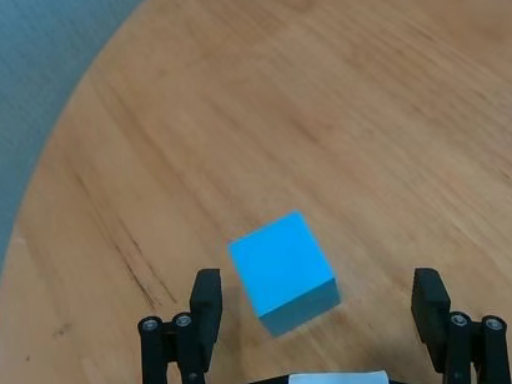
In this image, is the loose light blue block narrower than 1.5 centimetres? nope
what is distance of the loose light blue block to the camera 17.2 centimetres
